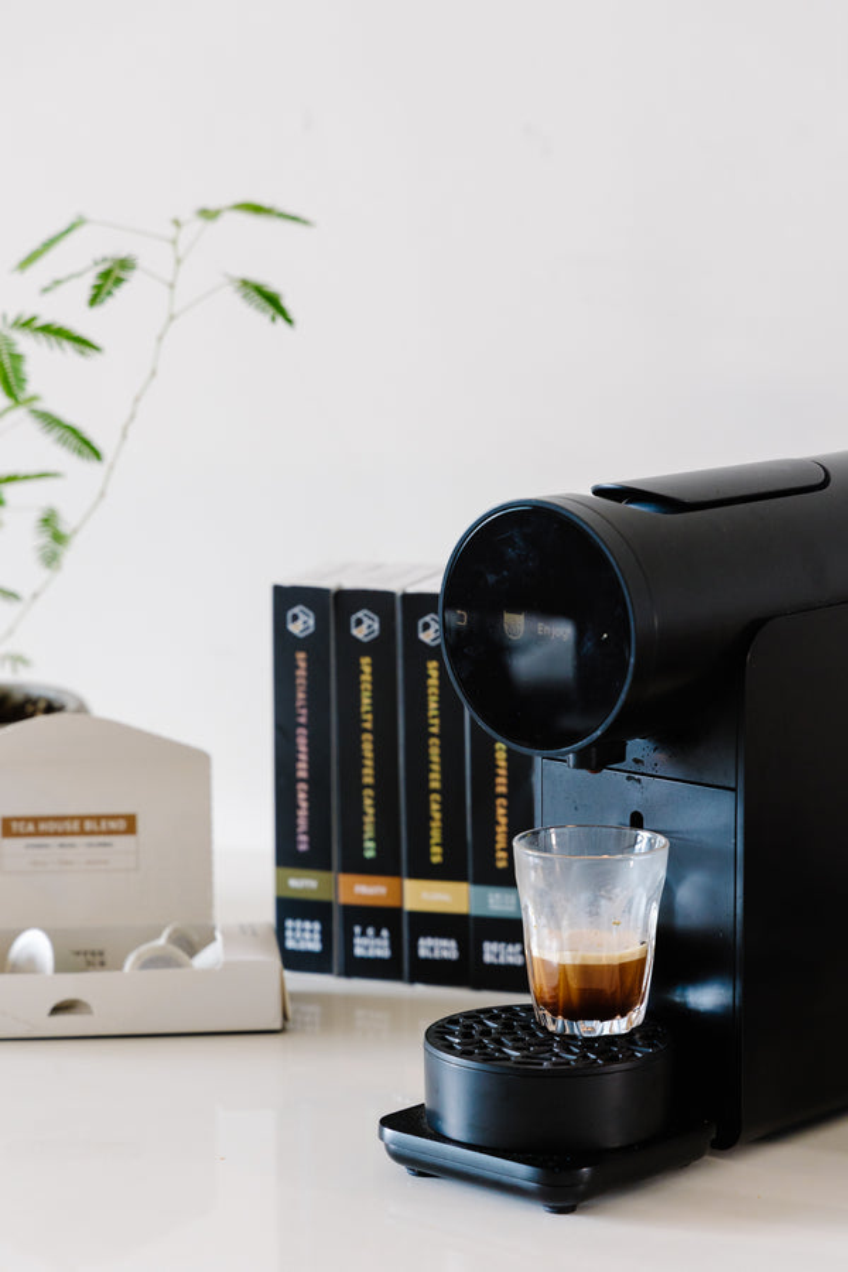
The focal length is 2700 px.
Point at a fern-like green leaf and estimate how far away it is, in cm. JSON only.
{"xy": [250, 212], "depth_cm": 147.8}
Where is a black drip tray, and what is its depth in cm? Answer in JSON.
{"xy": [539, 1166], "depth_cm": 104.8}
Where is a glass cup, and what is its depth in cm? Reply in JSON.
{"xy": [590, 922], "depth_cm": 107.5}
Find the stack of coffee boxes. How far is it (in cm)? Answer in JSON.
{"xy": [387, 790], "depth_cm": 139.0}
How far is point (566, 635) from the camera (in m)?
1.068
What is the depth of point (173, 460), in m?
1.724
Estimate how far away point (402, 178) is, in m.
1.593
